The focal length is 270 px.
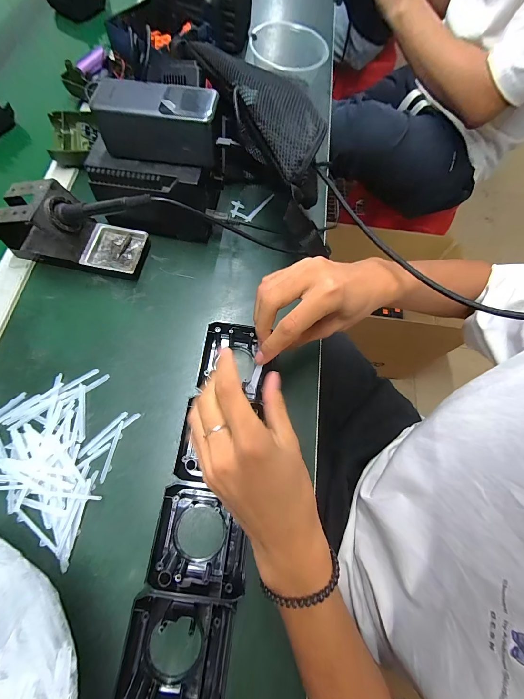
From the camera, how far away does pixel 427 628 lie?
260 mm

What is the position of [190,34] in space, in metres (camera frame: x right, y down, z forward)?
(-0.121, -0.514, 0.484)

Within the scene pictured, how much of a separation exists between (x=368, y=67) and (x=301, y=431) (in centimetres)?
155.1

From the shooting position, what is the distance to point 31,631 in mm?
175

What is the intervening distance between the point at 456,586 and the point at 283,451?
0.243 m

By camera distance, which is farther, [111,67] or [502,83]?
[502,83]

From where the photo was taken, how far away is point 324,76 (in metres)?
0.576

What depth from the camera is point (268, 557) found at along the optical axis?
19.1cm

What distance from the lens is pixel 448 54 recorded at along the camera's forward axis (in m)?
0.610

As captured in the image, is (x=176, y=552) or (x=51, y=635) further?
(x=176, y=552)

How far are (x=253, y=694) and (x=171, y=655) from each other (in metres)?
0.081

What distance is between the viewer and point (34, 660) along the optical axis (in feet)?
0.555

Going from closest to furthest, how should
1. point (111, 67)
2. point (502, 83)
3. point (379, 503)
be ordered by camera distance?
point (379, 503), point (111, 67), point (502, 83)

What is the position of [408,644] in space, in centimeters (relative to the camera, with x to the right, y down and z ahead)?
(14.6, 29.9, 26.2)

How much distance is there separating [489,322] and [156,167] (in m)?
0.440

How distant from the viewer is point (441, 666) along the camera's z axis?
0.228 metres

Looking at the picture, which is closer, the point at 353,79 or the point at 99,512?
the point at 99,512

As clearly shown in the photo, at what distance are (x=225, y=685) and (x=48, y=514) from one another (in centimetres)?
22.5

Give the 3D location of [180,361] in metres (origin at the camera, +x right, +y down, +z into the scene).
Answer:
(-0.103, 0.017, 0.335)

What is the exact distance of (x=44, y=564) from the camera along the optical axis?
23.0cm

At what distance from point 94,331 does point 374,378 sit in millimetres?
476

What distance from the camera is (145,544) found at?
263 mm

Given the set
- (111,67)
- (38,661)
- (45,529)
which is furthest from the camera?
(111,67)
